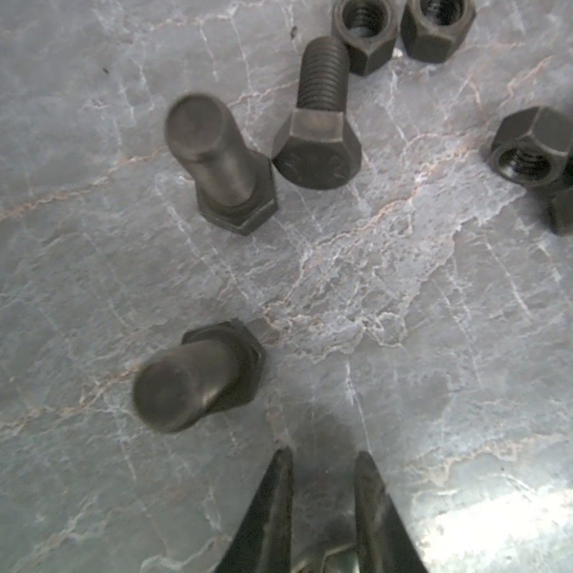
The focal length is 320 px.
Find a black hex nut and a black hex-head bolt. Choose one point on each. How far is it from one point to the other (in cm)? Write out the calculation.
Black hex nut: pixel (359, 32), depth: about 11.1 cm
Black hex-head bolt: pixel (315, 148), depth: about 8.7 cm
Difference across the image: about 4.9 cm
Depth difference = 11.1 - 8.7 = 2.4 cm
Distance = sqrt(difference across the image^2 + depth difference^2) = sqrt(4.9^2 + 2.4^2) = 5.5 cm
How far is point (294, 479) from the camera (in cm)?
10.0
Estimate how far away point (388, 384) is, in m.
0.103
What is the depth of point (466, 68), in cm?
11.5
